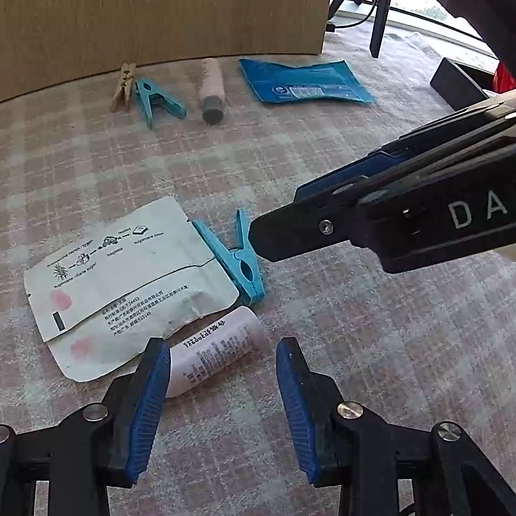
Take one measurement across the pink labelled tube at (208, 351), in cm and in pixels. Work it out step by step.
Physical size ≈ 2.0 cm
Edges: (197, 331), (219, 372)
Size in the image = √((219 - 197)² + (372 - 331)²) = 47 px
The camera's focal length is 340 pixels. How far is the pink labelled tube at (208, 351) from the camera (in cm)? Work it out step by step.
Distance = focal length · physical size / size in the image = 340 · 2.0 / 47 = 14.5 cm
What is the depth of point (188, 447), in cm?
13.5
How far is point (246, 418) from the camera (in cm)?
14.5
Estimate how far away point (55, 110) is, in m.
0.226
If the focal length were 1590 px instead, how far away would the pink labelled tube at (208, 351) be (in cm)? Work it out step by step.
Distance = focal length · physical size / size in the image = 1590 · 2.0 / 47 = 67.7 cm
